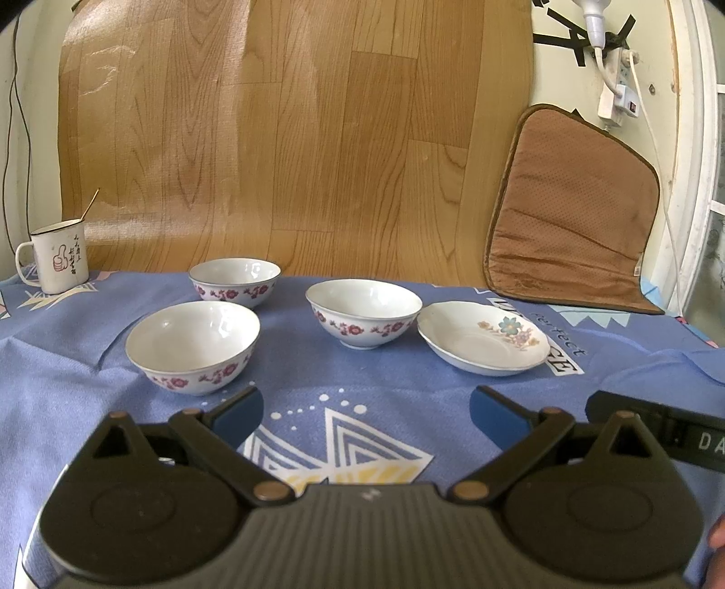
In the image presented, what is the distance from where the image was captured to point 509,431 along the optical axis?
0.103 metres

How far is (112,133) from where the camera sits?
34.2 centimetres

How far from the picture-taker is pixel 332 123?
0.389 meters

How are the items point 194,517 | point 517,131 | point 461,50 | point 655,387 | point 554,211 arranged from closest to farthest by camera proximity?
point 194,517 < point 655,387 < point 461,50 < point 517,131 < point 554,211

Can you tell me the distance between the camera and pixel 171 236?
16.44 inches

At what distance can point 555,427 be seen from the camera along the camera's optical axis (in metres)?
0.080

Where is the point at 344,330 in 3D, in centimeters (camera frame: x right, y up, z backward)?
(-1.9, -1.5, -23.9)

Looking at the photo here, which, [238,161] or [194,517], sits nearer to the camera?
[194,517]

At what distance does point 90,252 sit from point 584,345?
0.673 m

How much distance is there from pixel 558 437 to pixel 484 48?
0.491 m

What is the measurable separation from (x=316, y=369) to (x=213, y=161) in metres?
0.346

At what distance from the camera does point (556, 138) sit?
397mm

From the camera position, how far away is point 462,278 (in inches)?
18.28

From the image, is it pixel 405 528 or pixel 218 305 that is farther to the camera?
pixel 218 305

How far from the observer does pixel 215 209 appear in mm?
423

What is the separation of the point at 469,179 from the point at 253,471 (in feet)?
1.527

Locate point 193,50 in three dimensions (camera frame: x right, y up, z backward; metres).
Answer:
(-0.244, 0.357, -0.311)

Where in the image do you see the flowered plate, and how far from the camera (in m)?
(483, 340), 0.284 m
